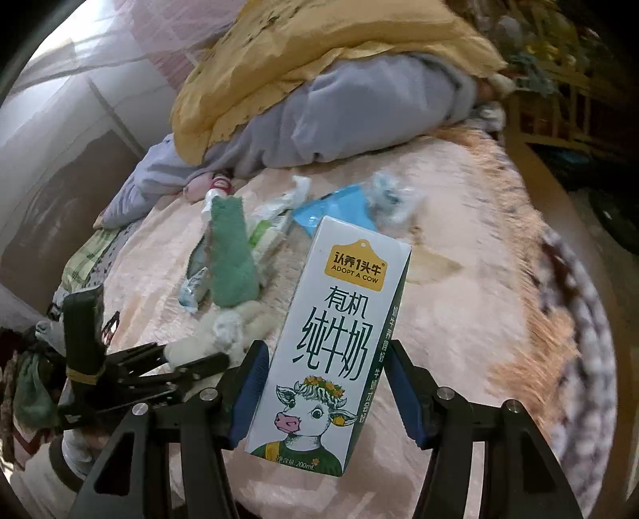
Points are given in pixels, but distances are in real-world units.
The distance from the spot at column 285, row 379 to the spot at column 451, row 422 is 7 cm.
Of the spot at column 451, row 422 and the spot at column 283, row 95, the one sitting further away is the spot at column 283, row 95.
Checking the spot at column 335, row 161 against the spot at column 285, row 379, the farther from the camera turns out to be the spot at column 335, row 161.
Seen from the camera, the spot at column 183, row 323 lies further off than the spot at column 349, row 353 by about 21 cm.
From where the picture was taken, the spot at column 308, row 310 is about 11 cm away.
